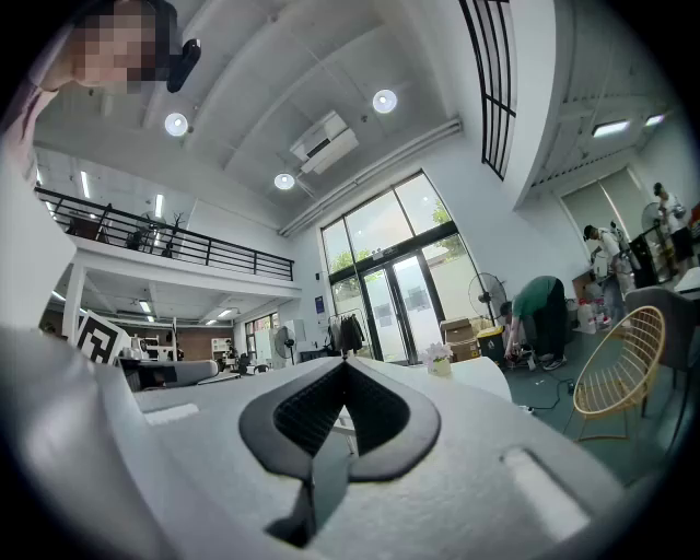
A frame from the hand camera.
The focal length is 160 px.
What's the camera's distance to the flower pot at x=440, y=360?
Answer: 0.71 m
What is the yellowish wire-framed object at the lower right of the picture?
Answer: It is a chair with an open, rounded back.
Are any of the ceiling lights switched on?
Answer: Yes, several ceiling lights are glowing.
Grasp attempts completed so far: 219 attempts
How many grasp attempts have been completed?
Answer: 219 attempts
Distance from camera: which is greater, the spot at pixel x=450, y=189 or the spot at pixel x=270, y=142?
Answer: the spot at pixel x=270, y=142
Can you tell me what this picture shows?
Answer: It is a fisheye view past a dark gripper into a bright, high-ceilinged room with a mezzanine, tall glass doors and several people, one of them bending down near the floor.
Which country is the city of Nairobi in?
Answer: Kenya
